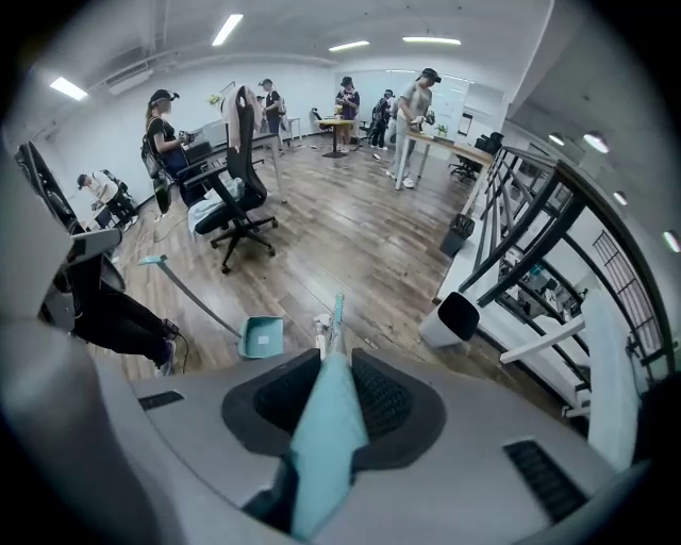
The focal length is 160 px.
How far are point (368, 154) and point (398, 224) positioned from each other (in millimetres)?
2676

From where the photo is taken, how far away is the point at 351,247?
1.288 m

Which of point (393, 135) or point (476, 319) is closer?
point (476, 319)

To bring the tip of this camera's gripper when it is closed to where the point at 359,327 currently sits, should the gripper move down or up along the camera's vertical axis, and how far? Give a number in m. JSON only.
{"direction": "down", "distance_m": 0.276}

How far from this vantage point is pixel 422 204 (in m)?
1.781

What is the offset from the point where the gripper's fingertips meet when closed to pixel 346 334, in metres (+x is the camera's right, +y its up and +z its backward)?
(0.047, -0.310, -0.768)

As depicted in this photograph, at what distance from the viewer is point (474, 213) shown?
1577 millimetres

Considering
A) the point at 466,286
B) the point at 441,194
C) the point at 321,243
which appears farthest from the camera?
the point at 441,194

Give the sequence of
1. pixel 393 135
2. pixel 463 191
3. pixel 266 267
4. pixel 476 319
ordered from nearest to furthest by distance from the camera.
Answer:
pixel 476 319
pixel 266 267
pixel 393 135
pixel 463 191

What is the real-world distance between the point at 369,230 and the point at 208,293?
143.6 centimetres

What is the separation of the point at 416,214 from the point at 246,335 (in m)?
1.902

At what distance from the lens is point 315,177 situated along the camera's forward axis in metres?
2.204

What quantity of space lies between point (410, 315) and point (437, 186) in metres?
2.380

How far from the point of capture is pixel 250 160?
0.819 metres

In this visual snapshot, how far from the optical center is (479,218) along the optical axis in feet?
4.906

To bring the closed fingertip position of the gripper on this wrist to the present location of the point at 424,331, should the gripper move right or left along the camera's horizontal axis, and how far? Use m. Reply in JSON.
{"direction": "right", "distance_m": 0.491}

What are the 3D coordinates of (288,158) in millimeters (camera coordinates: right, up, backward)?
(-1072, 2403, -2926)

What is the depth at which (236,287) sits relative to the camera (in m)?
1.043

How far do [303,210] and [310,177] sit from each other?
96.2 cm

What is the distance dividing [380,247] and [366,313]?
59.6 cm

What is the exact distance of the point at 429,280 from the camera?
1.105 m

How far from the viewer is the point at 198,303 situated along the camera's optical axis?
1.513 feet

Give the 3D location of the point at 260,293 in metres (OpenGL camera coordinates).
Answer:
(-0.539, -0.152, -1.024)

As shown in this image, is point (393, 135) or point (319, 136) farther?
point (319, 136)

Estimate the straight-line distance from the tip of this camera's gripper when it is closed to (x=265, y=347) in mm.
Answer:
891

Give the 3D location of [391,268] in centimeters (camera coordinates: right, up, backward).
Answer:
(38.6, 1.6, -116.5)

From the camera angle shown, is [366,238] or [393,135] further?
[393,135]
